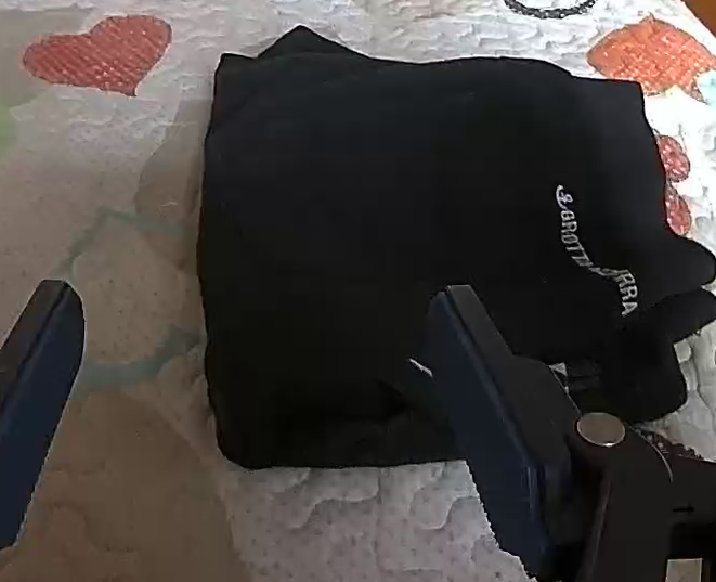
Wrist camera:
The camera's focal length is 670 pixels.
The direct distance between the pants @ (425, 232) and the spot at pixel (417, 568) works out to 12 cm.
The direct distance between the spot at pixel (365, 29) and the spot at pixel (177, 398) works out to 27 cm.
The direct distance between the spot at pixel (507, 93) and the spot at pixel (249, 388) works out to 17 cm.
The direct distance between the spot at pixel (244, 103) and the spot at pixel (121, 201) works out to 7 cm.
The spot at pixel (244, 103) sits 30 cm from the camera.
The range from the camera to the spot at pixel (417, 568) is 20 cm.
